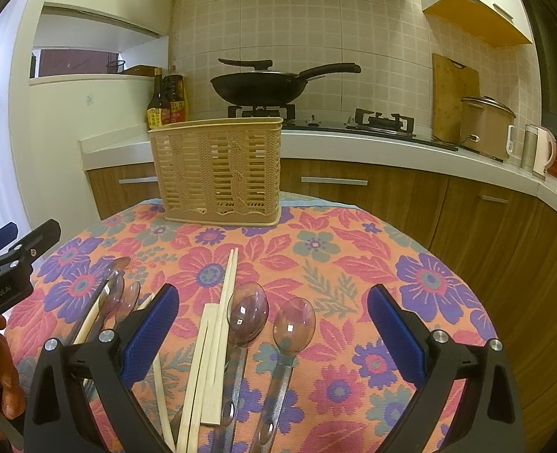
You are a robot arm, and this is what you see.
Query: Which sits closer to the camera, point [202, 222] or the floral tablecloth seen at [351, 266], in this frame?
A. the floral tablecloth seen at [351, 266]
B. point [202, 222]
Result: A.
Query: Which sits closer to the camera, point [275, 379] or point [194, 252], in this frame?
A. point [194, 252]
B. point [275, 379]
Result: B.
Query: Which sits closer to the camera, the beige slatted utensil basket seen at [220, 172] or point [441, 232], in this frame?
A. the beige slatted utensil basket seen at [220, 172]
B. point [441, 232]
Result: A.
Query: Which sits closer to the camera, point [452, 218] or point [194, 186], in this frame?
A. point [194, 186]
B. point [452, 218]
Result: A.
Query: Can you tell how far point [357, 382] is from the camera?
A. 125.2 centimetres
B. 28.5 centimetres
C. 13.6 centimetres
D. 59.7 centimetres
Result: C.
